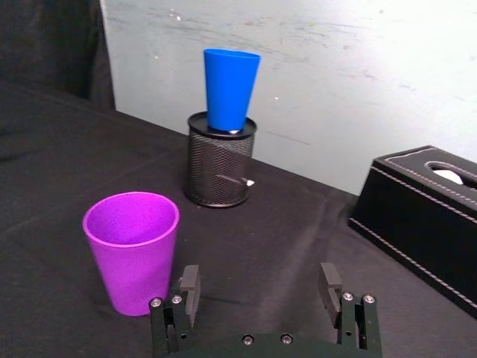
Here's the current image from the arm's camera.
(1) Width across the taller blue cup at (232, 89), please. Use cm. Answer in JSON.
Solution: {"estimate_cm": 5.2}
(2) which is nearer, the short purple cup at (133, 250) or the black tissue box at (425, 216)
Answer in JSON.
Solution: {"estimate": "short purple cup"}
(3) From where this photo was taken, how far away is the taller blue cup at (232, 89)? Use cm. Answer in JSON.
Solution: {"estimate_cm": 31.0}
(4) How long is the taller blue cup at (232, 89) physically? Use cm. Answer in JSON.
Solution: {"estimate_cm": 9.7}
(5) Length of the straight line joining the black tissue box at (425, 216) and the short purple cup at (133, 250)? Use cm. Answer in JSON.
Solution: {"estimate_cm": 27.4}
